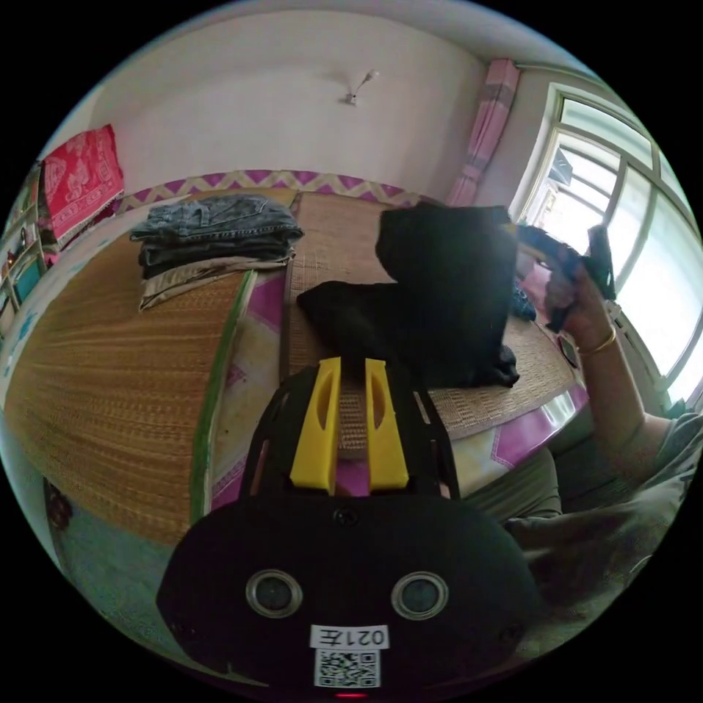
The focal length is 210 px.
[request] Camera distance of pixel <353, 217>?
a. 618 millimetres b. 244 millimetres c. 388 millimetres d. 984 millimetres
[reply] d
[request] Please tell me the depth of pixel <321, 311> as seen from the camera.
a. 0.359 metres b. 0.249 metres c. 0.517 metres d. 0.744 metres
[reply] a
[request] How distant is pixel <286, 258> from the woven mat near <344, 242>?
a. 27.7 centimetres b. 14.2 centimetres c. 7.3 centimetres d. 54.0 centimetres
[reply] a
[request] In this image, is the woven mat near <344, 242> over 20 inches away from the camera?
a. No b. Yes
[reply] b
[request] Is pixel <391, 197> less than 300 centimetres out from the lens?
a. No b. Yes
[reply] b
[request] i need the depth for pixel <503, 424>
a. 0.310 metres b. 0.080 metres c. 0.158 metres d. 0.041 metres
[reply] a
